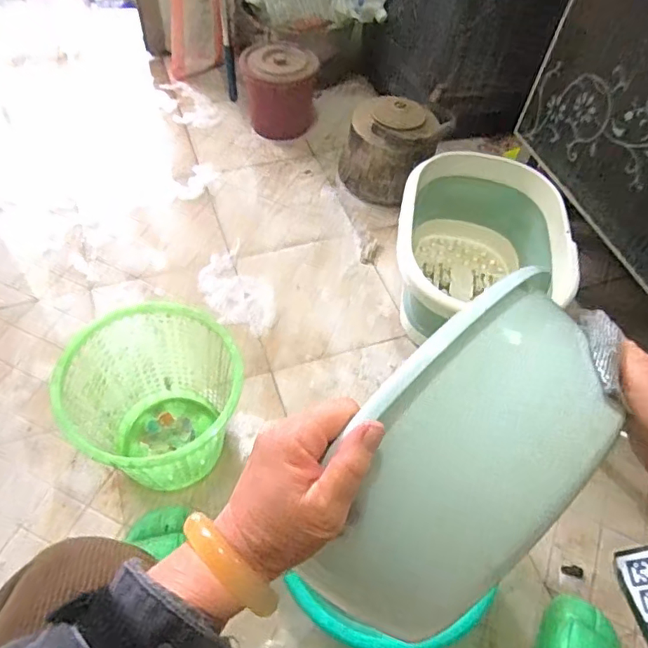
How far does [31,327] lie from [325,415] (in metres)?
0.949

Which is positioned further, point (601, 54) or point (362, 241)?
point (362, 241)

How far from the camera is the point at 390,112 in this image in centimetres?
128.3

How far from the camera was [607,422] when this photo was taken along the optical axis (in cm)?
35.3

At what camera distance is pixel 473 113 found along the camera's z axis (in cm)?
150.1

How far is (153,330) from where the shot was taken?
85.4 cm

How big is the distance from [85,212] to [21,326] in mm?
335

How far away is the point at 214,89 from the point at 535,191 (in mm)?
1050

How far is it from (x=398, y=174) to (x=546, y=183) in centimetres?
35.7

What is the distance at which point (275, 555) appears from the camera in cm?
30.2

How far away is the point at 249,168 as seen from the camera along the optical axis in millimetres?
1435

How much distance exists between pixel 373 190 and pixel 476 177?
27.8 centimetres

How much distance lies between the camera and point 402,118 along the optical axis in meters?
1.275

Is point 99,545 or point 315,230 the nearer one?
point 99,545

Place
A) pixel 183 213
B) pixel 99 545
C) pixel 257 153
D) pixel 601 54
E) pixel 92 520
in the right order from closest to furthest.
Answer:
pixel 99 545 < pixel 92 520 < pixel 601 54 < pixel 183 213 < pixel 257 153

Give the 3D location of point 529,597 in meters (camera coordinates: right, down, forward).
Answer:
(0.335, 0.446, 0.867)

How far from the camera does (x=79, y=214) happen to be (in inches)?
49.18

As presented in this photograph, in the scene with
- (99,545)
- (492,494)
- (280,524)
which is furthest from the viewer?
(99,545)

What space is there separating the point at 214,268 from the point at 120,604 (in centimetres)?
97.9

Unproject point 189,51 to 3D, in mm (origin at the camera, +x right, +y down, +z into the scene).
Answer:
(-410, -828, 1612)

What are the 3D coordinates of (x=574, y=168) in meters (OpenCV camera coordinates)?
(0.521, -0.324, 1.107)

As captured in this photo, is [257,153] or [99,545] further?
[257,153]

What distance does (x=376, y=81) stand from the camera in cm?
164.1
